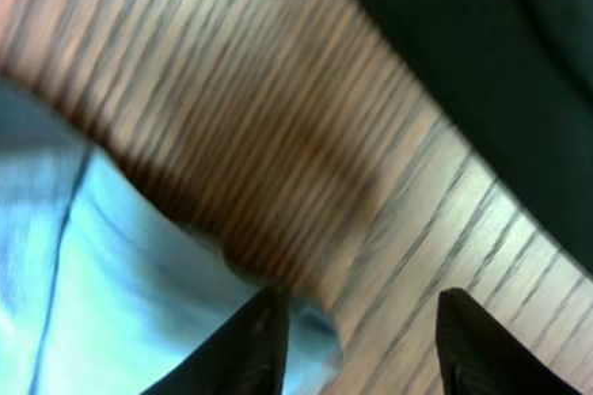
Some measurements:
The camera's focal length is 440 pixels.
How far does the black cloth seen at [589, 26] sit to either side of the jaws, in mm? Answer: right by 55
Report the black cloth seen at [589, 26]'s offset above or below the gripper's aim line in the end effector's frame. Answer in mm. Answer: up by 54
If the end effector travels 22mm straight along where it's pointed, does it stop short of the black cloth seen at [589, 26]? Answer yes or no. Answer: Yes
